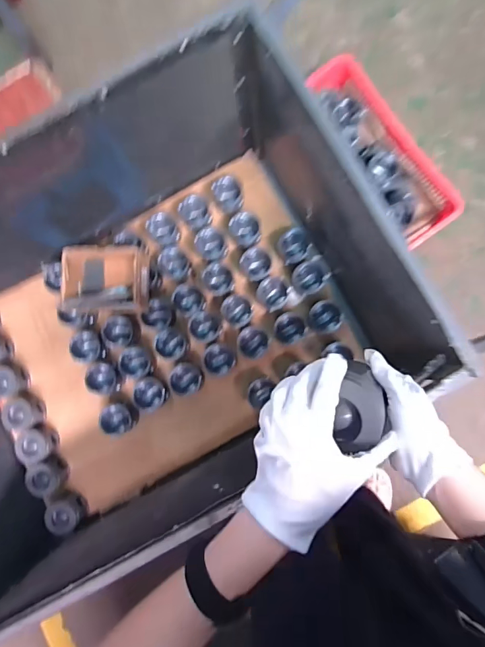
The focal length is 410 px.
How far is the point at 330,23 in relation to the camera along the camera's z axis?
1.368 m

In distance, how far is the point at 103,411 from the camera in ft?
3.554

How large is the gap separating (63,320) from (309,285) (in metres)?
0.677

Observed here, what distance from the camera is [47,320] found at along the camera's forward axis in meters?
1.172

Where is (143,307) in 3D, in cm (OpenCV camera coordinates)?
(-25.2, -4.2, 104.5)

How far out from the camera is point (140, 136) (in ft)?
3.645

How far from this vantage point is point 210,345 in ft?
3.646

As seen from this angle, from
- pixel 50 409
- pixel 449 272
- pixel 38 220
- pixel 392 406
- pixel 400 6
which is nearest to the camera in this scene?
pixel 392 406

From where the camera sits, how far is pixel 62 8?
1.574 meters

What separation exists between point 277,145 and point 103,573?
0.998 metres

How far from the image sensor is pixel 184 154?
3.795ft

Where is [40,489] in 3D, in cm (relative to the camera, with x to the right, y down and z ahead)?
(-52.5, 43.3, 107.3)

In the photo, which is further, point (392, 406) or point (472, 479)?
point (392, 406)

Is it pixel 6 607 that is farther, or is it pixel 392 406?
pixel 6 607

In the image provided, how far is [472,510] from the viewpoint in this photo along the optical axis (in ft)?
1.138

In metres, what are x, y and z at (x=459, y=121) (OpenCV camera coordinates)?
(0.719, -0.668, 1.327)

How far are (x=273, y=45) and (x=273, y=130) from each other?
0.316 metres

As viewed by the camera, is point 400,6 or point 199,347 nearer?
point 199,347

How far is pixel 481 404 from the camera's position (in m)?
1.244

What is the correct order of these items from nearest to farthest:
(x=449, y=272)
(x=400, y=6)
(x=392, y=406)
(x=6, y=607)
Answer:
(x=392, y=406) → (x=6, y=607) → (x=449, y=272) → (x=400, y=6)

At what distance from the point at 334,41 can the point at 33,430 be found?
5.135 ft

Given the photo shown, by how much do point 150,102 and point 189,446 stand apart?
905 mm

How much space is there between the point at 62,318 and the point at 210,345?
0.410m
